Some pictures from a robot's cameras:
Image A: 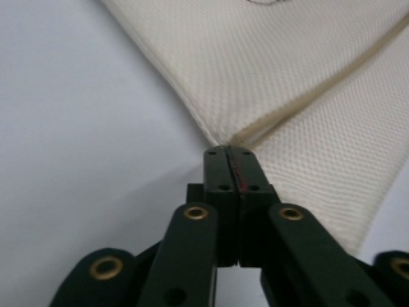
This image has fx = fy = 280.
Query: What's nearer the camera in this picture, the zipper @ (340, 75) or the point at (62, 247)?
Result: the point at (62, 247)
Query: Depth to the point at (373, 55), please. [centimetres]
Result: 23.2 centimetres
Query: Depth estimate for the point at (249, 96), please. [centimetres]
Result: 16.7 centimetres
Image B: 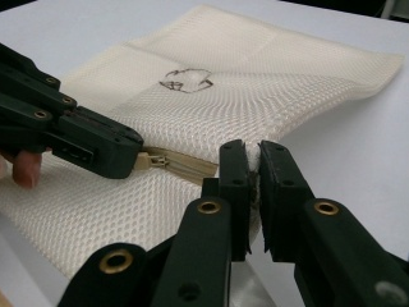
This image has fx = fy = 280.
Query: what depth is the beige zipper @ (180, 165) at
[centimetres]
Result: 14.6 centimetres
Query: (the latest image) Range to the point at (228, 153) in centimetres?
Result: 9.7 centimetres
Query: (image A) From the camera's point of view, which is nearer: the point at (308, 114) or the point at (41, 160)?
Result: the point at (41, 160)
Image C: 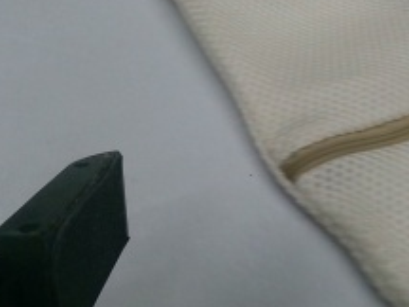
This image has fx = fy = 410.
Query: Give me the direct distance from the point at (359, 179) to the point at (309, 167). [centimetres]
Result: 2.1 centimetres
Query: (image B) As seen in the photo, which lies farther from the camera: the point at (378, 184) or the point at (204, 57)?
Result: the point at (204, 57)
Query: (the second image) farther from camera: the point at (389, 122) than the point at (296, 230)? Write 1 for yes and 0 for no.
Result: 1
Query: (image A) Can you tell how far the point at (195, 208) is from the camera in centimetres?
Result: 7.3 centimetres
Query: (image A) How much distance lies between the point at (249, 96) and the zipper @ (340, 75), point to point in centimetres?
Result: 8.6 centimetres
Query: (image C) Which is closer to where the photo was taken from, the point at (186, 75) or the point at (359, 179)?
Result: the point at (359, 179)
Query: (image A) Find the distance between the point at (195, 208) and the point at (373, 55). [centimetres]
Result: 23.4 centimetres
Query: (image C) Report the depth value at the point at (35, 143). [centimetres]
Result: 18.7 centimetres
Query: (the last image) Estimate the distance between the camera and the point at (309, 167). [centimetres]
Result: 17.3 centimetres
